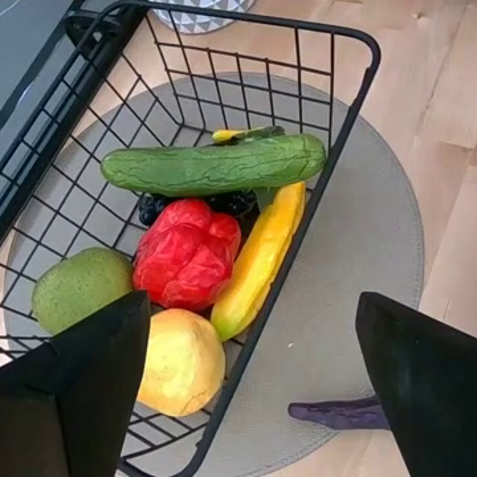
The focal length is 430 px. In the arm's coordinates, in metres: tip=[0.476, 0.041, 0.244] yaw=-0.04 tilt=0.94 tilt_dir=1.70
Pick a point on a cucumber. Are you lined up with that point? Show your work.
Cucumber: pixel (276, 160)
Spot straight below the gripper: (303, 444)
Offset right in the image ≈ 0.006 m (as if seen from straight overhead; perspective puts the point's pixel left of the landing spot)
Offset up in the image ≈ 0.142 m
Image right, in the arm's axes = (cos(yaw), sin(yaw)) = (cos(-0.04), sin(-0.04)) = (0.999, -0.040)
Image up, in the arm's axes = (-sin(yaw), cos(yaw)) = (0.040, 0.999)
Move = offset right × image right + offset up × image up = 0.006 × (0.999, -0.040) + 0.142 × (0.040, 0.999) = (0.012, 0.142) m
New position = tip + move = (0.476, 0.041) + (0.012, 0.142) = (0.488, 0.183) m
Length of the move = √(0.012² + 0.142²) = 0.143 m
Lined up (within 0.02 m)? 0.143 ≥ 0.02, so no
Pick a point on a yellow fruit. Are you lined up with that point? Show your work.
Yellow fruit: pixel (184, 362)
Spot straight below the gripper: (303, 444)
Offset right in the image ≈ -0.064 m
Offset up in the image ≈ 0.037 m
Image right, in the arm's axes = (cos(yaw), sin(yaw)) = (cos(-0.04), sin(-0.04)) = (0.999, -0.040)
Image up, in the arm's axes = (-sin(yaw), cos(yaw)) = (0.040, 0.999)
Move = offset right × image right + offset up × image up = -0.064 × (0.999, -0.040) + 0.037 × (0.040, 0.999) = (-0.062, 0.040) m
New position = tip + move = (0.476, 0.041) + (-0.062, 0.040) = (0.414, 0.081) m
Length of the move = √((-0.062)² + 0.040²) = 0.074 m
Lined up (within 0.02 m)? 0.074 ≥ 0.02, so no
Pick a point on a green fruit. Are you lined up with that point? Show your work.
Green fruit: pixel (86, 280)
Spot straight below the gripper: (303, 444)
Offset right in the image ≈ -0.140 m
Offset up in the image ≈ 0.103 m
Image right, in the arm's axes = (cos(yaw), sin(yaw)) = (cos(-0.04), sin(-0.04)) = (0.999, -0.040)
Image up, in the arm's axes = (-sin(yaw), cos(yaw)) = (0.040, 0.999)
Move = offset right × image right + offset up × image up = -0.140 × (0.999, -0.040) + 0.103 × (0.040, 0.999) = (-0.136, 0.108) m
New position = tip + move = (0.476, 0.041) + (-0.136, 0.108) = (0.340, 0.149) m
Length of the move = √((-0.136)² + 0.108²) = 0.174 m
Lined up (within 0.02 m)? 0.174 ≥ 0.02, so no
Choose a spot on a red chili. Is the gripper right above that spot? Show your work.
Red chili: pixel (187, 251)
Spot straight below the gripper: (303, 444)
Offset right in the image ≈ -0.058 m
Offset up in the image ≈ 0.106 m
Image right, in the arm's axes = (cos(yaw), sin(yaw)) = (cos(-0.04), sin(-0.04)) = (0.999, -0.040)
Image up, in the arm's axes = (-sin(yaw), cos(yaw)) = (0.040, 0.999)
Move = offset right × image right + offset up × image up = -0.058 × (0.999, -0.040) + 0.106 × (0.040, 0.999) = (-0.054, 0.108) m
New position = tip + move = (0.476, 0.041) + (-0.054, 0.108) = (0.422, 0.149) m
Length of the move = √((-0.054)² + 0.108²) = 0.121 m
Lined up (within 0.02 m)? 0.121 ≥ 0.02, so no
